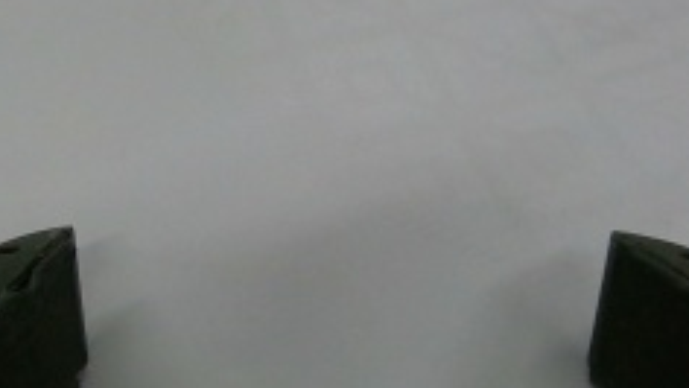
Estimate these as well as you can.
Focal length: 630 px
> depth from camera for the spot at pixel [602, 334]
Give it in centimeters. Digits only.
8.9
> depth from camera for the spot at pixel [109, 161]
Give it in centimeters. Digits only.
11.4
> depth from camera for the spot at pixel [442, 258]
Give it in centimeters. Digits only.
11.1
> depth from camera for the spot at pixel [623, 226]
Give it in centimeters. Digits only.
11.8
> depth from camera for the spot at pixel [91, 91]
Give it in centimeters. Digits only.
12.3
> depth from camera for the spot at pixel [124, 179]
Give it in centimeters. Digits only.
11.3
